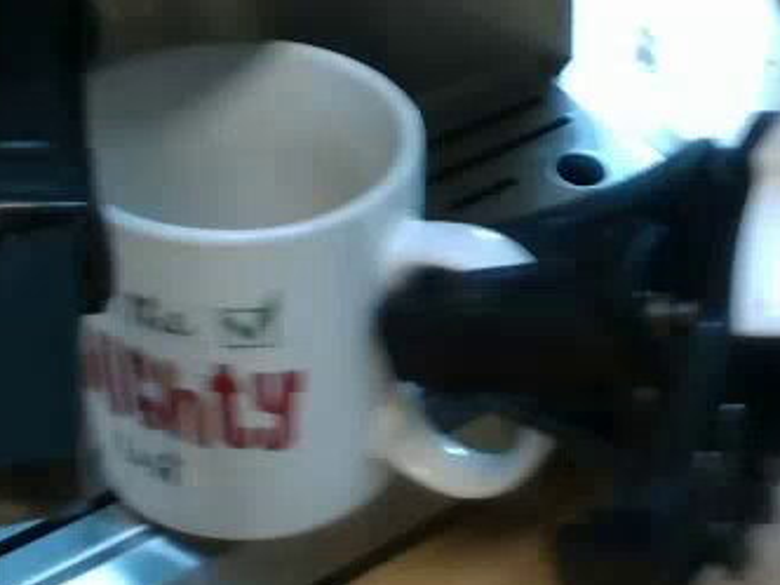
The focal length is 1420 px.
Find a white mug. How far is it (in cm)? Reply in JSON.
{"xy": [259, 165], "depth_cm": 35.5}
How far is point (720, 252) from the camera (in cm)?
27.3
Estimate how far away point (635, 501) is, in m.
0.243
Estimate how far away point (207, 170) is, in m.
0.350
